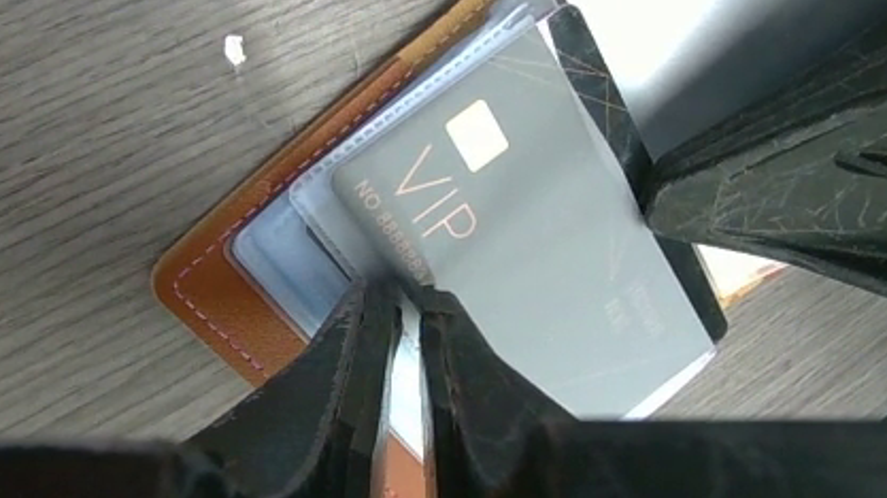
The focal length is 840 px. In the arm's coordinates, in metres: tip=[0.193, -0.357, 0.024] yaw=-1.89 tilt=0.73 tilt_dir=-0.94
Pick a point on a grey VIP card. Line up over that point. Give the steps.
Grey VIP card: at (490, 198)
Going straight down, the gripper lands at: (372, 284)
Error right in the picture ≈ 0.018 m
Error up in the picture ≈ 0.018 m
Picture right, in the arm's axes = (cos(yaw), sin(yaw)) = (cos(-1.89), sin(-1.89)) = (-0.314, -0.949)
Picture up, in the arm's axes = (-sin(yaw), cos(yaw)) = (0.949, -0.314)
Move = error right × picture right + error up × picture up = 0.018 × (-0.314, -0.949) + 0.018 × (0.949, -0.314) = (0.011, -0.023) m
Target = tip + move = (0.193, -0.357) + (0.011, -0.023) = (0.204, -0.380) m
Distance to move = √(0.011² + (-0.023)²) = 0.025 m
Lined up to begin with (within 0.02 m)? 0.025 ≥ 0.02, so no
